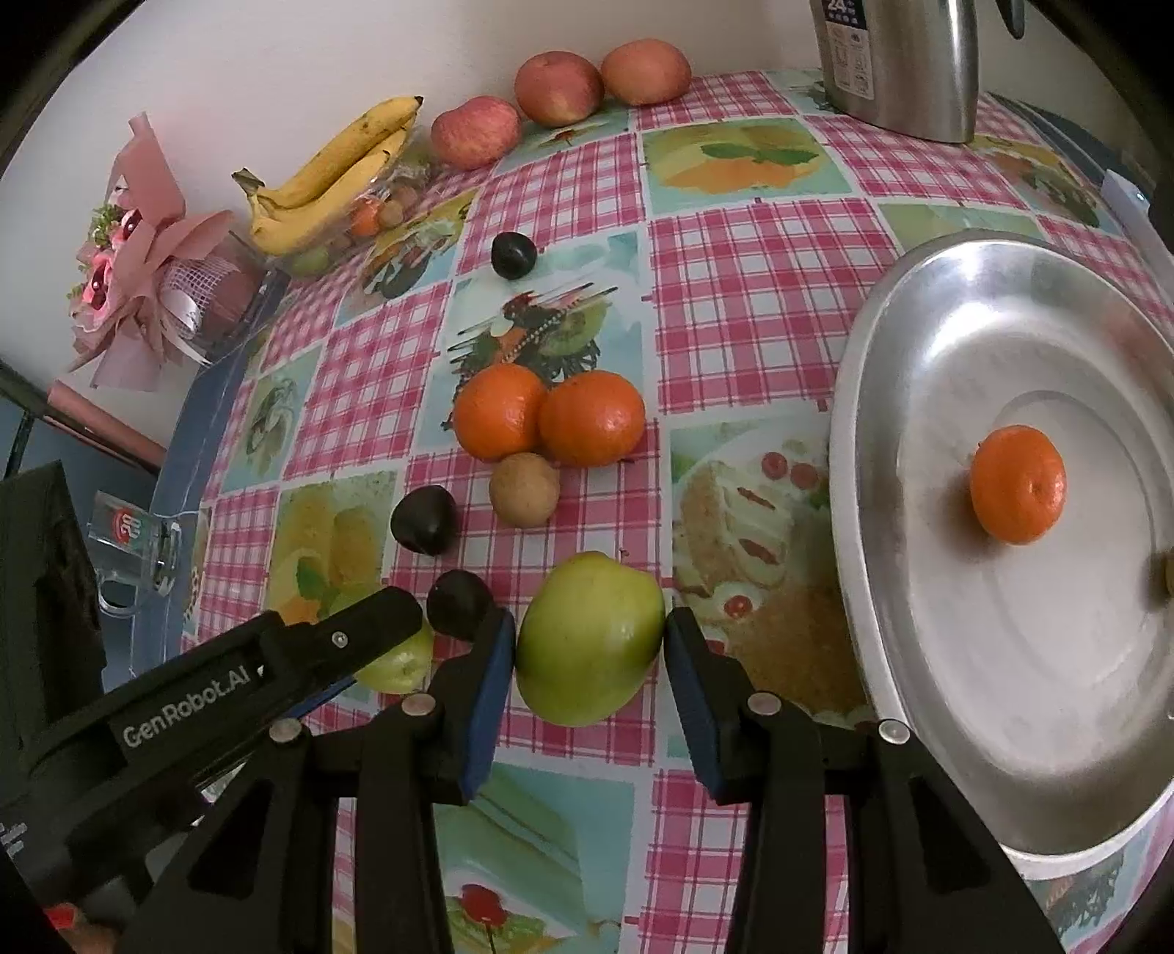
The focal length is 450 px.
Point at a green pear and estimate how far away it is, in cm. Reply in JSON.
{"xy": [588, 637], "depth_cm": 10.8}
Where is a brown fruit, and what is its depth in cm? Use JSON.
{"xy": [523, 485], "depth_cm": 15.5}
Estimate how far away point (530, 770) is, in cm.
13.9
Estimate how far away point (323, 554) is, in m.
0.215
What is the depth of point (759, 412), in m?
0.151
